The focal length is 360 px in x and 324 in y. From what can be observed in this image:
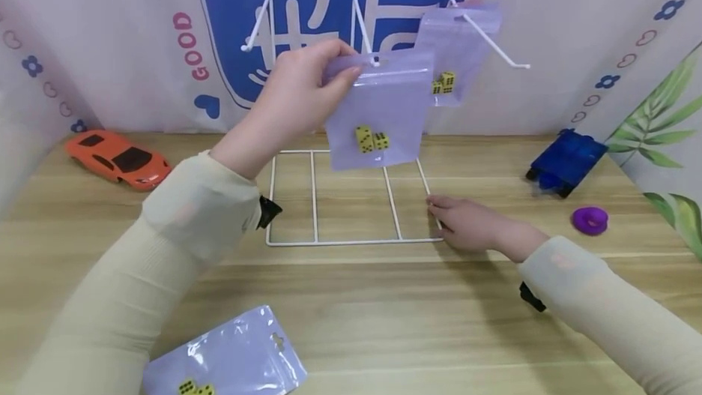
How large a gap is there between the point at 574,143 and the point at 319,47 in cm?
57.9

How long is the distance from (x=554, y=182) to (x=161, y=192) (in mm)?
572

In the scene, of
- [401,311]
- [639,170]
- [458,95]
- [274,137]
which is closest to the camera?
[274,137]

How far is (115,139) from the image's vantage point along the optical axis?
559 mm

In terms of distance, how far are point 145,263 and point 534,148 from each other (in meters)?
0.695

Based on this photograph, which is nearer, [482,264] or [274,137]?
[274,137]

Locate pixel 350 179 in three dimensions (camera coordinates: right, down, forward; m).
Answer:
(-0.002, -0.034, 0.598)

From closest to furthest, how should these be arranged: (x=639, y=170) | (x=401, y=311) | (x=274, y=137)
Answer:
1. (x=274, y=137)
2. (x=401, y=311)
3. (x=639, y=170)

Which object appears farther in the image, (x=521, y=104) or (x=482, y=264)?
(x=521, y=104)

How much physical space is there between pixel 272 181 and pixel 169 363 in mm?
300

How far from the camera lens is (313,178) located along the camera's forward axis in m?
0.588

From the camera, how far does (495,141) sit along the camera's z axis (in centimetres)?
70.7

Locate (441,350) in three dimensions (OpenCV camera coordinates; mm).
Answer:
(103, 193, 431)

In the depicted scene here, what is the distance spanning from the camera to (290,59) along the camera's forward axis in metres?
0.267

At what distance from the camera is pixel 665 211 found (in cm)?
60.0

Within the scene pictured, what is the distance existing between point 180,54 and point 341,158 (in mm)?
339

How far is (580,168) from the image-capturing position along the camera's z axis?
607 mm

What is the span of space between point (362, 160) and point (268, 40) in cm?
25.2

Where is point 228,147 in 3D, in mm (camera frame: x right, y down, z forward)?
(-90, -41, 260)

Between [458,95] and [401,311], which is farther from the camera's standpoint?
[458,95]

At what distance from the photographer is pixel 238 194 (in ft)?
0.845

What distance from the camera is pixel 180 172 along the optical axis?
254 millimetres

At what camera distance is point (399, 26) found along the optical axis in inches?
19.78
